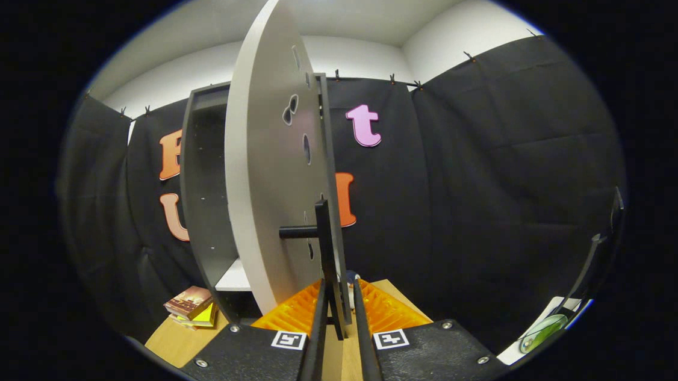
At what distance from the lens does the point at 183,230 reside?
0.74 metres

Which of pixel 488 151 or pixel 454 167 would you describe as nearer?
pixel 488 151

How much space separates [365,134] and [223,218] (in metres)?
0.76

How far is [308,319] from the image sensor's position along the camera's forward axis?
0.272 ft

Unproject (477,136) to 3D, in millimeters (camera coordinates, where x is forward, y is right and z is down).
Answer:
(731, 650, -300)

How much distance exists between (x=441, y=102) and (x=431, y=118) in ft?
0.43

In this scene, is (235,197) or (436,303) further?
(436,303)

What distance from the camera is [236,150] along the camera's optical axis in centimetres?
9.6

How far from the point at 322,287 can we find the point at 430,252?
1.09 m

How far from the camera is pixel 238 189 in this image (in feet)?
0.32

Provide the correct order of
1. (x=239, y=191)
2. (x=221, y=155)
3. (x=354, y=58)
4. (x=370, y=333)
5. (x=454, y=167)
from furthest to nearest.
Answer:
(x=354, y=58) → (x=454, y=167) → (x=221, y=155) → (x=239, y=191) → (x=370, y=333)

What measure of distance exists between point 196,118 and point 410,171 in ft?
3.16

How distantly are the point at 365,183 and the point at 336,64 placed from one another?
0.96 metres

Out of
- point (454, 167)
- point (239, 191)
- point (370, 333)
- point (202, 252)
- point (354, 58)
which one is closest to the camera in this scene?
point (370, 333)

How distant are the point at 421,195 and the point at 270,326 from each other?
1031 mm

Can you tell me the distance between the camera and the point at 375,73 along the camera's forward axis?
3.725 feet

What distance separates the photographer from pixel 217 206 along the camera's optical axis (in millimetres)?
563

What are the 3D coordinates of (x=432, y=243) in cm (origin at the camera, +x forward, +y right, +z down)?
(100.3, 53.7, 34.3)

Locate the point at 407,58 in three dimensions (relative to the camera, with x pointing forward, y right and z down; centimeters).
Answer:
(126.7, 59.0, -133.1)

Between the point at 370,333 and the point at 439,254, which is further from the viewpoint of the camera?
the point at 439,254

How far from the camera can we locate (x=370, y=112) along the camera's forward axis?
3.087 ft

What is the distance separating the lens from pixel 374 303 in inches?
3.80

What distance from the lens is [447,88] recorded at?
81.7cm
